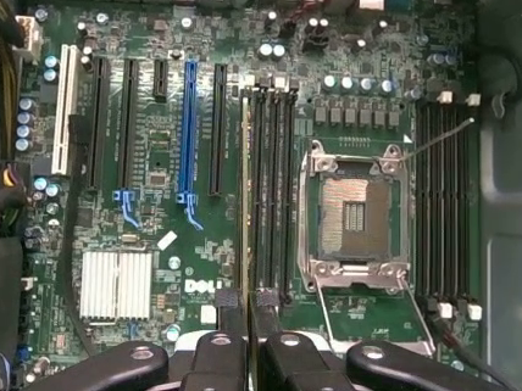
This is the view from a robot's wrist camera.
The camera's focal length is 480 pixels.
<question>Does the silver heat sink stretch wider than 0.03 m?
[A] No
[B] Yes</question>
<answer>B</answer>
<question>What's the spatial distance between the motherboard seen at [151, 225] and the open processor socket seen at [354, 218]?
[A] 0.04 m
[B] 0.14 m
[C] 0.08 m
[D] 0.24 m</question>
<answer>B</answer>
